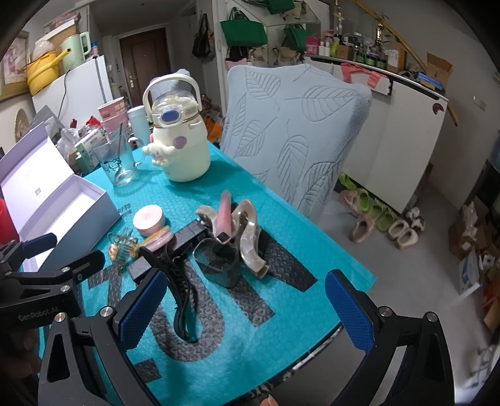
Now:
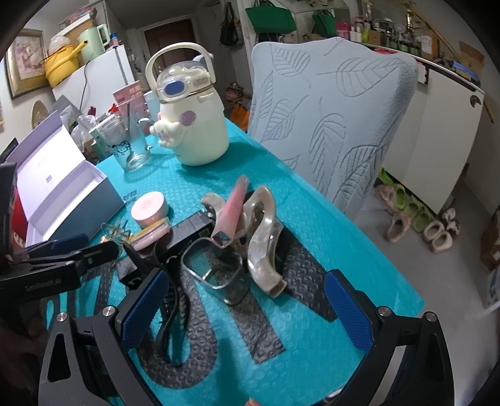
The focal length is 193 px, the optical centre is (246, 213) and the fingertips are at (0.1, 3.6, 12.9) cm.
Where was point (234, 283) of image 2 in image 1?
[233, 269]
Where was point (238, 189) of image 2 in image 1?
[226, 202]
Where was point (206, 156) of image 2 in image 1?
[192, 173]
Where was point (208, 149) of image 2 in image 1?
[194, 167]
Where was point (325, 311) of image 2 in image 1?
[299, 284]
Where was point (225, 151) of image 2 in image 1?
[207, 169]
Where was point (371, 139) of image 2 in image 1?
[329, 157]
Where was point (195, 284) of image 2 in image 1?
[198, 276]
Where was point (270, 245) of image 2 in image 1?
[254, 241]
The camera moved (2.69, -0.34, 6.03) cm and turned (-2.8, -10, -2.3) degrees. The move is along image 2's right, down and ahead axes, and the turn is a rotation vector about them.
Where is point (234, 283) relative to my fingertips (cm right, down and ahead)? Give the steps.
Match in image 1: (233, 269)
Lens distortion: small
With the camera's turn undone = (233, 269) rotated by (2.8, 10, 2.3) degrees = (265, 259)
Disparity in x = 265 - 234 = 31 px
Pixels from centre = 265 - 246 = 19 px
Depth = (focal length · move right - pixels from centre · move ahead) / disparity = (193 · 2.69 - 19 · 6.03) / 31 = (519.17 - 114.57) / 31 = 404.6 / 31 = 13.1 cm
Right of the camera ≈ -0.8 cm
Down from the camera ≈ 5.0 cm
From the fingertips = (right, down, depth) - fingertips = (-0.8, 5.0, 13.1) - (0.1, 3.6, 12.9) = (-0.9, 1.4, 0.2) cm
Would the fingertips close on that exact spot? maybe
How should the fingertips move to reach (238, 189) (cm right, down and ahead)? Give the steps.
Match in image 1: (226, 202)
Lens distortion: small
With the camera's turn undone = (226, 202) rotated by (2.8, 10, 2.3) degrees = (260, 192)
Disparity in x = 260 - 238 = 22 px
Pixels from centre = 260 - 246 = 14 px
Depth = (focal length · move right - pixels from centre · move ahead) / disparity = (193 · 2.69 - 14 · 6.03) / 22 = (519.17 - 84.42) / 22 = 434.75 / 22 = 19.8 cm
Right of the camera = (x - centre x) · depth / focal length = (238 - 246) · 19.8 / 193 = -0.8 cm
Down from the camera = (y - centre y) · depth / focal length = (189 - 213) · 19.8 / 193 = -2.5 cm
From the fingertips = (right, down, depth) - fingertips = (-0.8, -2.5, 19.8) - (0.1, 3.6, 12.9) = (-0.9, -6.1, 6.9) cm
Would the fingertips close on that exact spot? no
